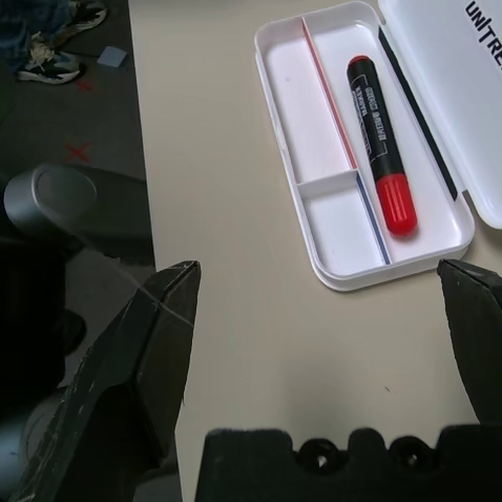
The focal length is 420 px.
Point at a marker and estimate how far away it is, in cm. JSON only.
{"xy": [389, 172], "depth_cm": 22.5}
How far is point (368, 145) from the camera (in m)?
0.236
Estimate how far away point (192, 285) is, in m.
0.112
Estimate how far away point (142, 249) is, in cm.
48.1
